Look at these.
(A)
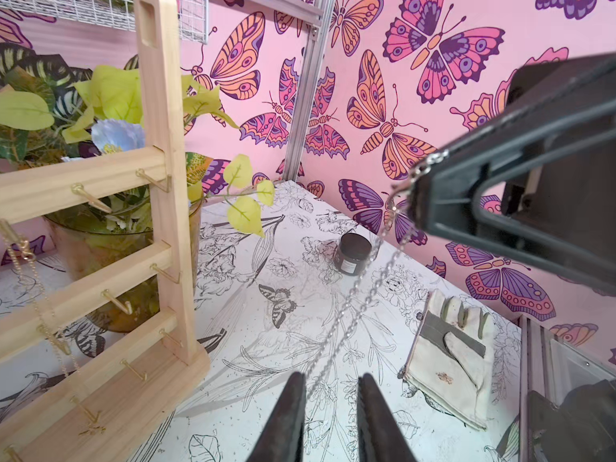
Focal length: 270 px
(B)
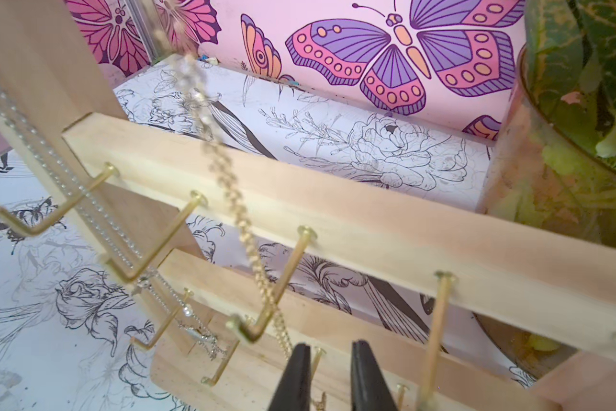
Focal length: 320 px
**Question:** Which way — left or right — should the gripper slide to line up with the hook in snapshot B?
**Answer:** Right.

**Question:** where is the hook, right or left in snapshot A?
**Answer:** Left.

